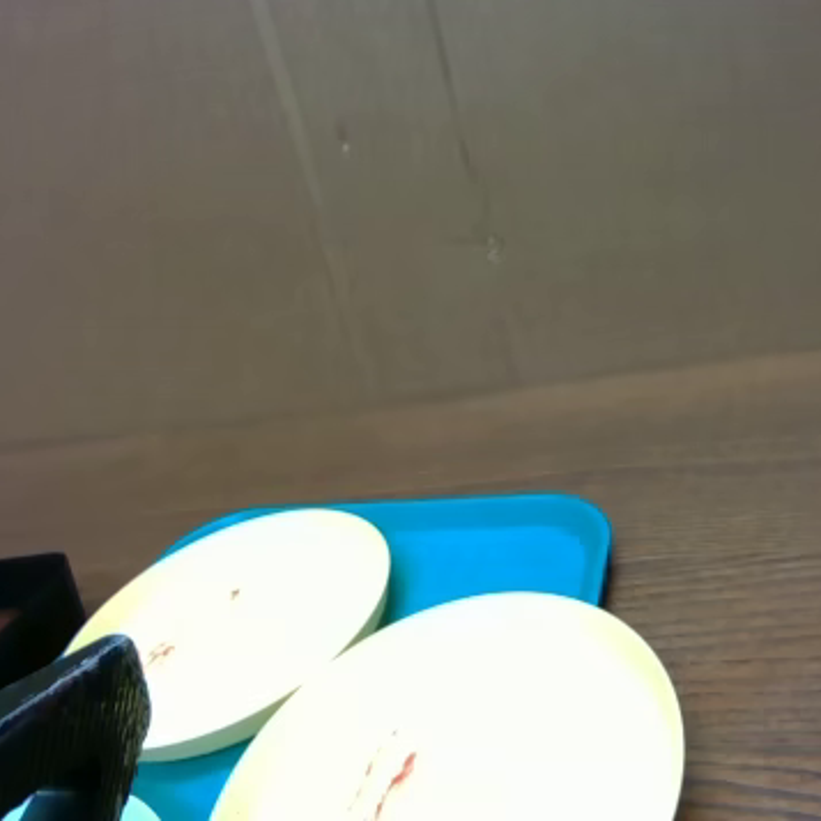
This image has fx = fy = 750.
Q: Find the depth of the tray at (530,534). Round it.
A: approx. 0.45 m
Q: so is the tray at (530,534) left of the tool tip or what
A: no
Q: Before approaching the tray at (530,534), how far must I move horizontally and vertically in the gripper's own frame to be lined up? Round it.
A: right by 0.02 m / down by 0.18 m
